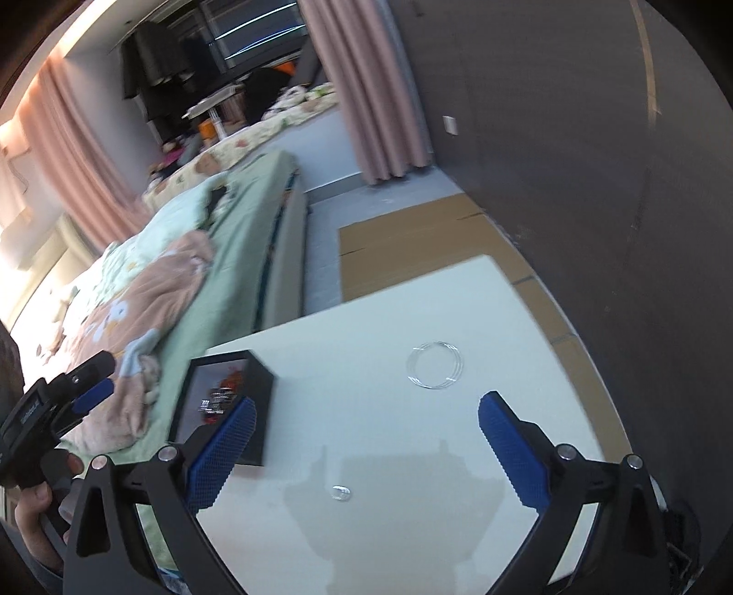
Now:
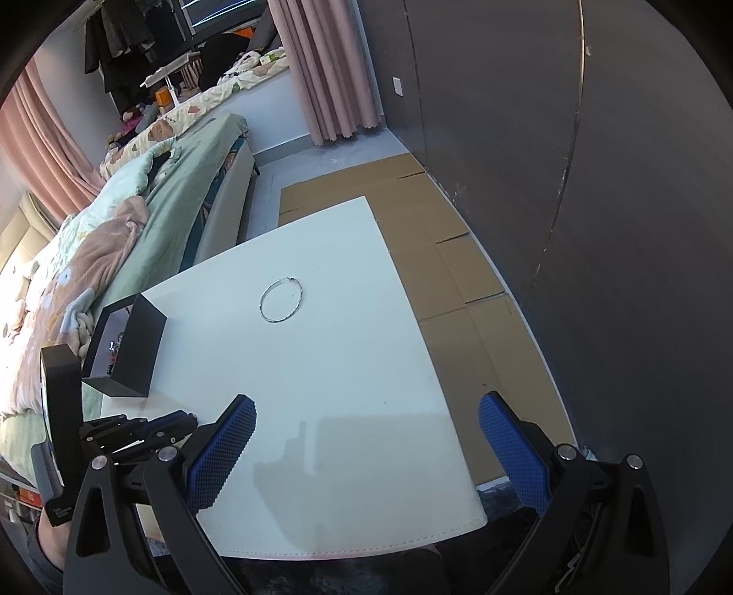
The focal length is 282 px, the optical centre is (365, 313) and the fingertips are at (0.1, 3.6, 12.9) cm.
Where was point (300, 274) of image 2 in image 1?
[447, 337]
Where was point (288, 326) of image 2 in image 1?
[451, 395]
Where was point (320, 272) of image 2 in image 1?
[470, 338]
